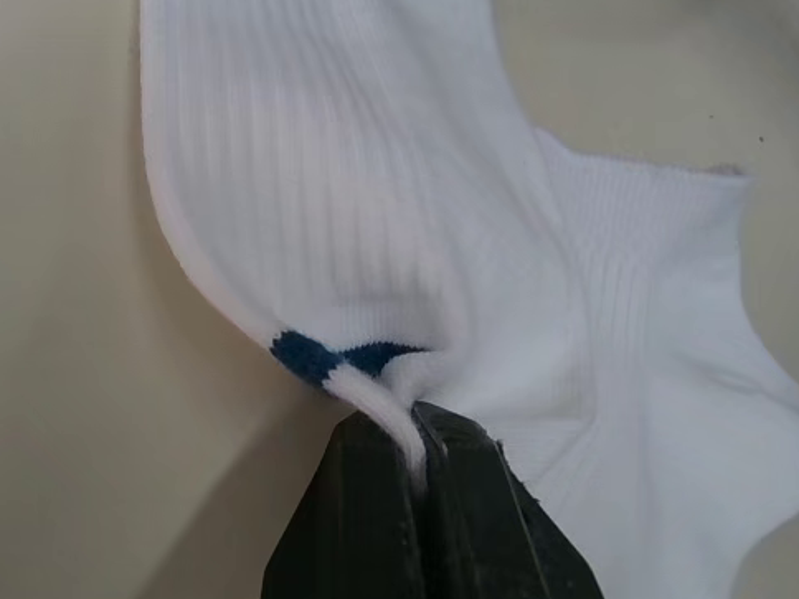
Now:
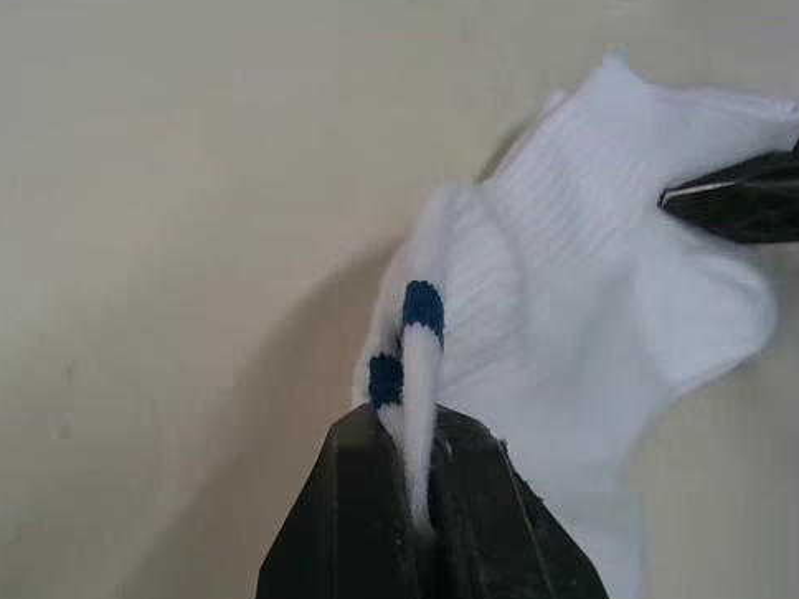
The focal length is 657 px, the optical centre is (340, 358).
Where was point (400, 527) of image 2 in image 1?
on the gripper
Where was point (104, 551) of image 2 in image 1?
out of view
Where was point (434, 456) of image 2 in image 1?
on the gripper
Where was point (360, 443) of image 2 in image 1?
on the gripper
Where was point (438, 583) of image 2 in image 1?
on the gripper
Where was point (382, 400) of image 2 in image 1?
on the gripper
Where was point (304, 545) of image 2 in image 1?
on the gripper
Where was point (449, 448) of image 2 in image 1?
on the gripper
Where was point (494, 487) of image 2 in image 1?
on the gripper
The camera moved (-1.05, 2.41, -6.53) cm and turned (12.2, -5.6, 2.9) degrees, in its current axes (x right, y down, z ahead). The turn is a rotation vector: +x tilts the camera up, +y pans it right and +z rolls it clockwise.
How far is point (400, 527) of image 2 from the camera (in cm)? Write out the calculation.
Same point in image 1: it moves with the camera, so can't triangulate
Depth ~ 6.5 cm
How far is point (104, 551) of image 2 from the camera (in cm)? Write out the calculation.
Same point in image 1: out of view, so can't triangulate
Depth ~ 11.2 cm
